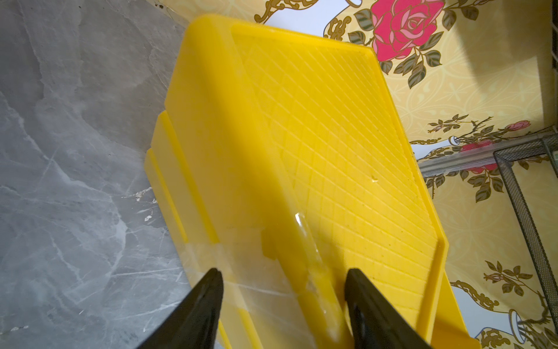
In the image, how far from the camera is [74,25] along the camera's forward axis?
0.764 ft

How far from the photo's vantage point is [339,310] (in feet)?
0.262

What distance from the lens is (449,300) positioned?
0.698 ft

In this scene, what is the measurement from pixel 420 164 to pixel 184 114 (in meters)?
0.865

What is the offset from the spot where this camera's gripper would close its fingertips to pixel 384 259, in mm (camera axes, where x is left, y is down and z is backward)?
(-65, 3, -27)

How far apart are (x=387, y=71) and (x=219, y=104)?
450mm

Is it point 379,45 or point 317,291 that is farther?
point 379,45

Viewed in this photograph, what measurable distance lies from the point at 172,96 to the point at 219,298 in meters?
0.101

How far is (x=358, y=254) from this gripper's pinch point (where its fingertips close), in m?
0.044

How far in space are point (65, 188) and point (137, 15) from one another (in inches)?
9.56

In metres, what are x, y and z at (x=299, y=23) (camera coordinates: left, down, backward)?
(-0.033, -0.241, -0.343)

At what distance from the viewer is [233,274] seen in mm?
121

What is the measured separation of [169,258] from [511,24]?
2.012ft

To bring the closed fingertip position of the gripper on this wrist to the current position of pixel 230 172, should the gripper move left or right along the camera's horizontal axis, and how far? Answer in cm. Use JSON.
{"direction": "left", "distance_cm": 2.3}

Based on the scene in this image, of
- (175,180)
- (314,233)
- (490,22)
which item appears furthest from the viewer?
(490,22)

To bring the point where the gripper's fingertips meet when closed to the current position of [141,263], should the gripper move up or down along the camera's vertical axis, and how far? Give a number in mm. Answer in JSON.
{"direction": "down", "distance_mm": 49}

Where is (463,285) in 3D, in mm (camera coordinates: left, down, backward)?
(-553, 327, -586)

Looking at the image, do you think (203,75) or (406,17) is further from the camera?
(406,17)

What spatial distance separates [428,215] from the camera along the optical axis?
192 mm

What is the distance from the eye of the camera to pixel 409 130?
0.574 meters

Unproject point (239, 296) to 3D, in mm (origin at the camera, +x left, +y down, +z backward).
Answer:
(26, 76, -125)

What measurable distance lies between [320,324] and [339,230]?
0.039m

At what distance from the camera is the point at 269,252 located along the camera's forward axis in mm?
82

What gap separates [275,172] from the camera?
79 millimetres

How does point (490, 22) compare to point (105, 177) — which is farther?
point (490, 22)

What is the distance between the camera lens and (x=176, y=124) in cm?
11.6

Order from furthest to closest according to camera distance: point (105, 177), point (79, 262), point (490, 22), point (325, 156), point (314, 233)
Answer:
1. point (490, 22)
2. point (105, 177)
3. point (79, 262)
4. point (325, 156)
5. point (314, 233)
